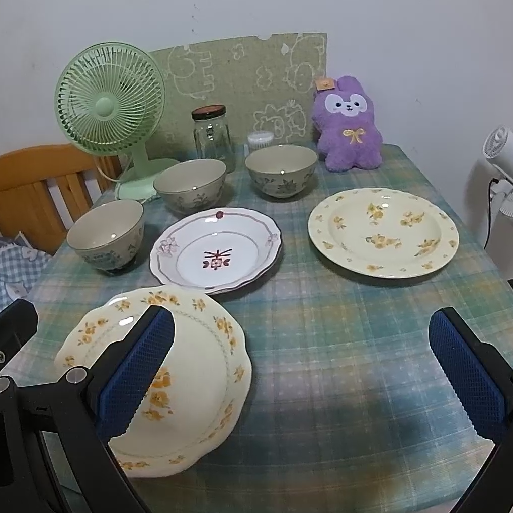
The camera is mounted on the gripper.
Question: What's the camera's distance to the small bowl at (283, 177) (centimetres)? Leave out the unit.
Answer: 47

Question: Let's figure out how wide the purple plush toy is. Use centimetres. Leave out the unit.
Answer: 12

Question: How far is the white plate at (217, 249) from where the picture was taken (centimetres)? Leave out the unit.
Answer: 42

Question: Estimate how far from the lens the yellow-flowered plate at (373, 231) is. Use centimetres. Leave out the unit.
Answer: 44

